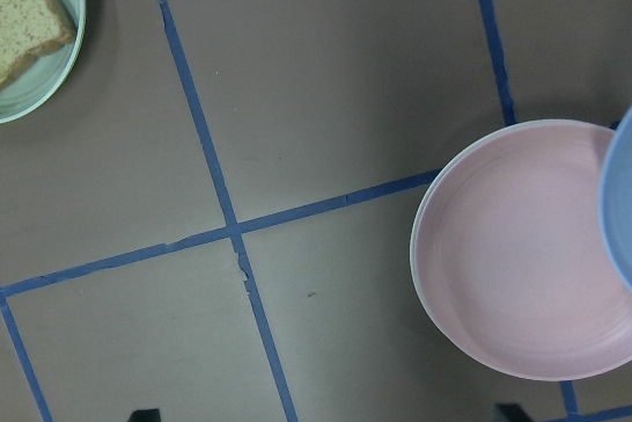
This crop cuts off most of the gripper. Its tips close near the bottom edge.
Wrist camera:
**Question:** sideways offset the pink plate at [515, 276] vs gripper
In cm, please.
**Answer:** Right by 18 cm.

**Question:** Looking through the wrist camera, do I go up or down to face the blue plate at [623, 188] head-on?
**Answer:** Up.

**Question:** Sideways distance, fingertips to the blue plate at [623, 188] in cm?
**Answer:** Right by 22 cm.

